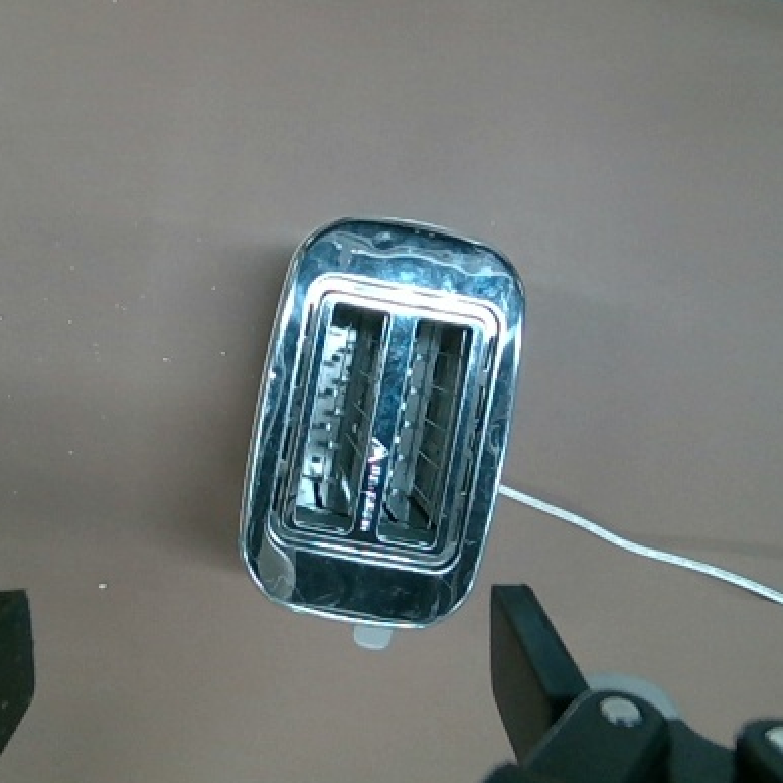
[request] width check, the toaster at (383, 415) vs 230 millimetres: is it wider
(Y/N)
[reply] N
